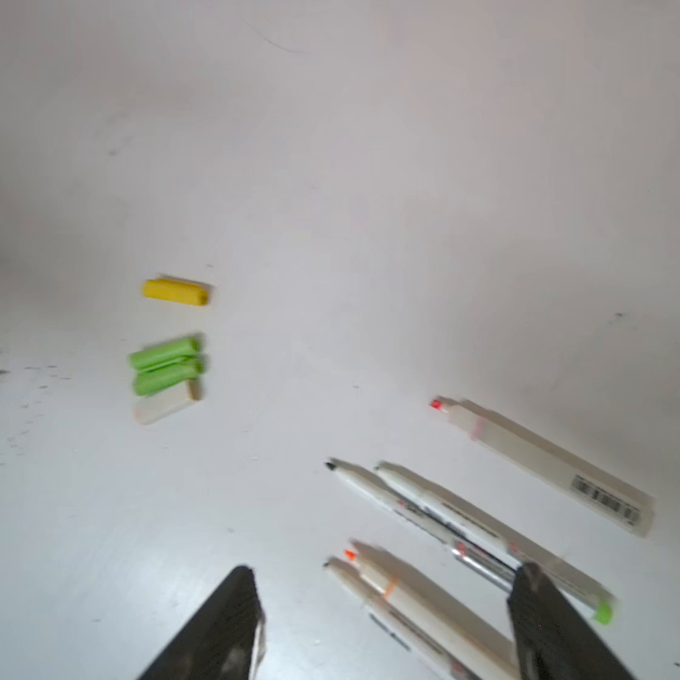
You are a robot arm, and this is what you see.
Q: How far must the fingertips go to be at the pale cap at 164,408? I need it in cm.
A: 21.1
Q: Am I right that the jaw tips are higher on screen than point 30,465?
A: no
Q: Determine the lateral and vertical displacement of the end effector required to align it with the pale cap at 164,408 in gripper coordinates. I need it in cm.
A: 13.4 left; 5.6 down
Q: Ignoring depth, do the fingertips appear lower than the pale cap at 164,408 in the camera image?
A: yes
